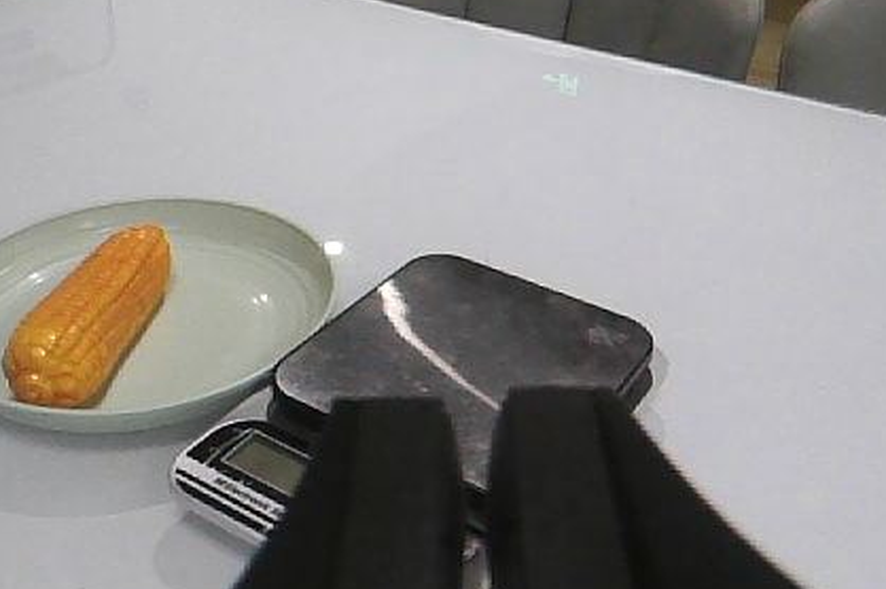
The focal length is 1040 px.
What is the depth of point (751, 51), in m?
1.08
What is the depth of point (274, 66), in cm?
89.8
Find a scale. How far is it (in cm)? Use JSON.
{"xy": [461, 331], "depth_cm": 48.9}
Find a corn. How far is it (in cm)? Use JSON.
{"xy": [64, 352], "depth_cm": 45.8}
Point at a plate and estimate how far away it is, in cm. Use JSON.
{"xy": [253, 278], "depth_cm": 57.7}
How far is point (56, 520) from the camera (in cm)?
42.8
